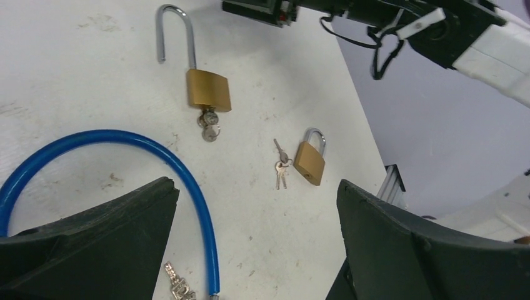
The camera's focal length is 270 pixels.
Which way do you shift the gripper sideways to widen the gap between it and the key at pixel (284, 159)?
left
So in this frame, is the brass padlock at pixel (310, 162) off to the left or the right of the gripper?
right
